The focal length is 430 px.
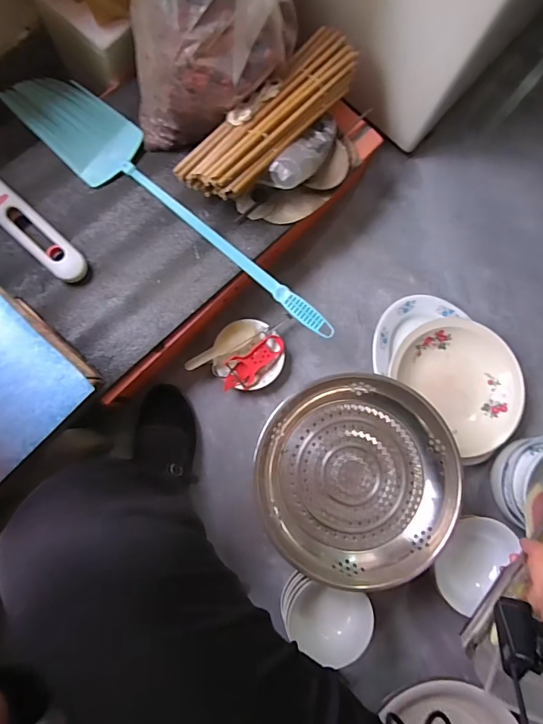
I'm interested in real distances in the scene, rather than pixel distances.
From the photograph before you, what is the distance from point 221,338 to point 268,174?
0.258 m

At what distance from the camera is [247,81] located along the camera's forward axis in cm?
57.0

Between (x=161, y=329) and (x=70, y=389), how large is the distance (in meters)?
0.211

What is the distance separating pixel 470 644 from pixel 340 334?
472 millimetres

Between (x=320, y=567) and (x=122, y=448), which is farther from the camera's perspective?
(x=122, y=448)

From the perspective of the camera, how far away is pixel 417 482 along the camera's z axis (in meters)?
0.629

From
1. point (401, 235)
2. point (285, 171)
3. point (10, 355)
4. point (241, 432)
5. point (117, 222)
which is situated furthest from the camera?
point (401, 235)

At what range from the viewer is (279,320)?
0.755 metres

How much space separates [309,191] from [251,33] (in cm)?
21.2

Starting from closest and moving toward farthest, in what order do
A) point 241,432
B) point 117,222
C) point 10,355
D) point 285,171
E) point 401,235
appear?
point 10,355
point 285,171
point 117,222
point 241,432
point 401,235

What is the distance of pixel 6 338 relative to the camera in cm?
42.3

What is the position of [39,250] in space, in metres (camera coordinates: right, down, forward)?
(-0.321, -0.154, 0.591)

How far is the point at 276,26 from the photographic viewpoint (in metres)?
0.564

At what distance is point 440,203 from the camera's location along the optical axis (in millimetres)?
824

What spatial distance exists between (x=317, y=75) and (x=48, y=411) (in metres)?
0.579

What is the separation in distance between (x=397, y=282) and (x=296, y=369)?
0.825 feet

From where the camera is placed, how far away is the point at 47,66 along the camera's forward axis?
700 mm

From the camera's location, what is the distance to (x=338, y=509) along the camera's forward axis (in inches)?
24.54

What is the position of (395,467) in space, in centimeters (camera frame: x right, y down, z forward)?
(18.4, 15.6, 63.3)

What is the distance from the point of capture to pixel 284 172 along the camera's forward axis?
1.903ft

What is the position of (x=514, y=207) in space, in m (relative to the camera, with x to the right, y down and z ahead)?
(0.469, -0.298, 0.825)

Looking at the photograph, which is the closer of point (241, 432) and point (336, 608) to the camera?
point (336, 608)

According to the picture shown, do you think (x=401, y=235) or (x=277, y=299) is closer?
(x=277, y=299)
